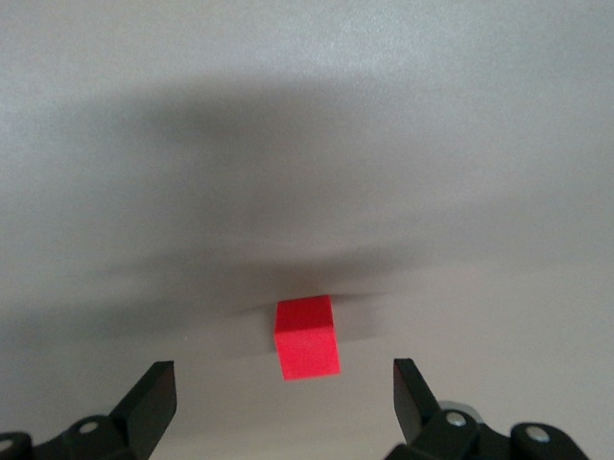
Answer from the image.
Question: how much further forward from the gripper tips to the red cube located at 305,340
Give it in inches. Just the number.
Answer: 1.9

